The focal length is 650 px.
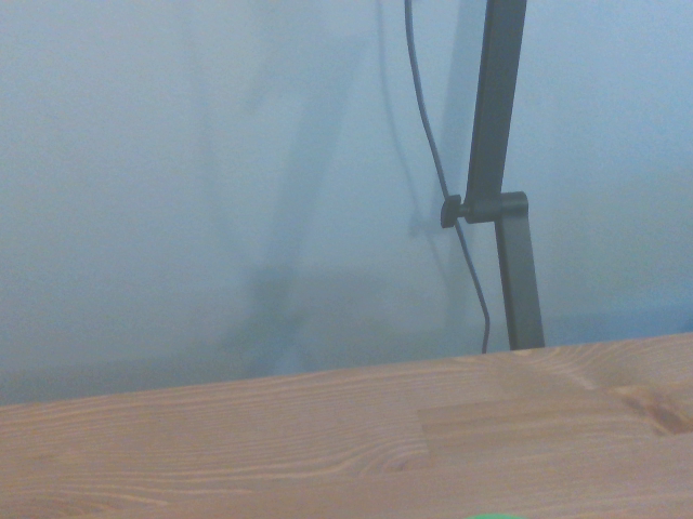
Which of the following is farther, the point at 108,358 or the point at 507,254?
the point at 108,358

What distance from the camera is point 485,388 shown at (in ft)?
1.60

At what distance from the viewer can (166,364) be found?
823 millimetres

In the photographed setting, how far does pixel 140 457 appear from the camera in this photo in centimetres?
42.7

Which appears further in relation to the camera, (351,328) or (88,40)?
(351,328)

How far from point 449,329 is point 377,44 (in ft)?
1.31

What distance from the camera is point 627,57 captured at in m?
0.64

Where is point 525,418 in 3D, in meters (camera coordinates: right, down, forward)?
(0.129, 0.108, 0.468)

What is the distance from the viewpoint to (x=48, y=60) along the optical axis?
1.855ft

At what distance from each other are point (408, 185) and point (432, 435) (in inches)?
12.46

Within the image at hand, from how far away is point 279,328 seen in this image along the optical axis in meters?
0.81

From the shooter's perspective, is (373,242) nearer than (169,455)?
No

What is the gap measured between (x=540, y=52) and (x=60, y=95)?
0.44 m

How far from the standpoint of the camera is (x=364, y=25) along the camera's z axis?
58.2cm

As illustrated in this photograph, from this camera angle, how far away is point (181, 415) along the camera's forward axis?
1.484ft

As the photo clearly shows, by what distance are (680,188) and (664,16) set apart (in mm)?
214

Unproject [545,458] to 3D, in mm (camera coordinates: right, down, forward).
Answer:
(136, 129, 444)

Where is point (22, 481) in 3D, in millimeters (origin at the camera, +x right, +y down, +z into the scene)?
(-199, 133, 410)

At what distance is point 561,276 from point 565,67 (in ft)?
0.92

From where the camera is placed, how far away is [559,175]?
28.29 inches

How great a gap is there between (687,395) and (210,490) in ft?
1.15
